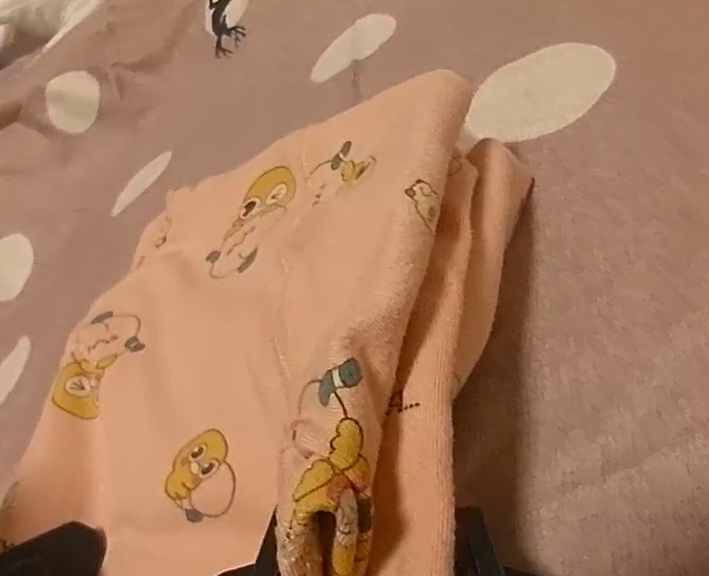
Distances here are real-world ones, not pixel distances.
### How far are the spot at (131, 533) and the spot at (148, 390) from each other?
Roughly 5 centimeters.

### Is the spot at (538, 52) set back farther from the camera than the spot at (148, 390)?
Yes.

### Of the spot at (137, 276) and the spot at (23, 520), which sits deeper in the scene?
The spot at (137, 276).

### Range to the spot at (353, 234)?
About 14 centimeters from the camera.

